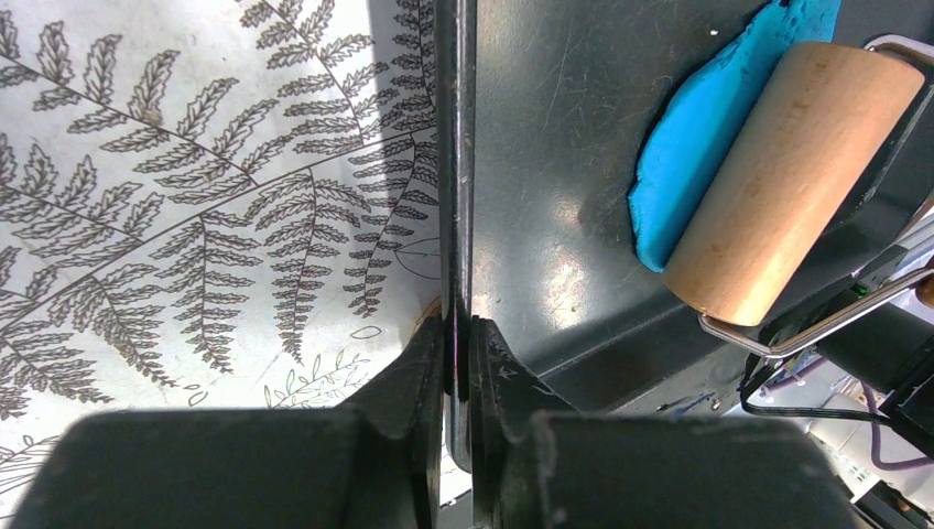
To center on the rolling pin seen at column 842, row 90, the arm must translate right.
For the fingertips to be even with the rolling pin, the arm must advance 5.5 cm.
